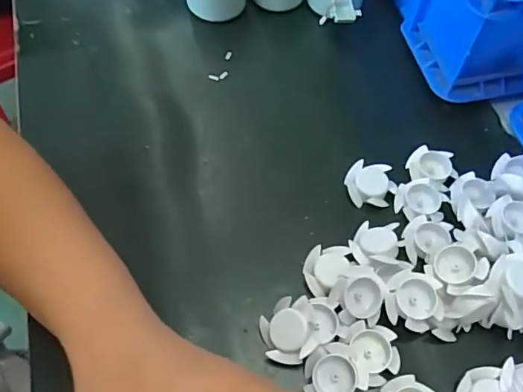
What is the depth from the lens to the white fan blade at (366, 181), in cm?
38.9
